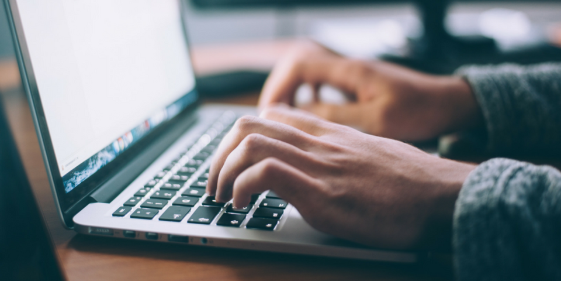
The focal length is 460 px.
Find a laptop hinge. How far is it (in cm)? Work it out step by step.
Position in the image: (141, 163)
Endpoints: (92, 201), (196, 115)
Span in the image = sqrt((196 - 92)^2 + (201 - 115)^2) = 135 px
Real span: about 10.7 cm
Distance from the camera = focal length * real span / span in the image = 460 * 10.7 / 135 = 36.5 cm
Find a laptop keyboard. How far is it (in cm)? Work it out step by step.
Position in the image: (192, 196)
Endpoints: (138, 189), (286, 202)
Span in the image = sqrt((286 - 138)^2 + (202 - 189)^2) = 149 px
Real span: about 9.9 cm
Distance from the camera = focal length * real span / span in the image = 460 * 9.9 / 149 = 30.6 cm
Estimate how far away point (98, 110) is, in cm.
34.0
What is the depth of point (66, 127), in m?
0.30
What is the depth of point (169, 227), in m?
0.28
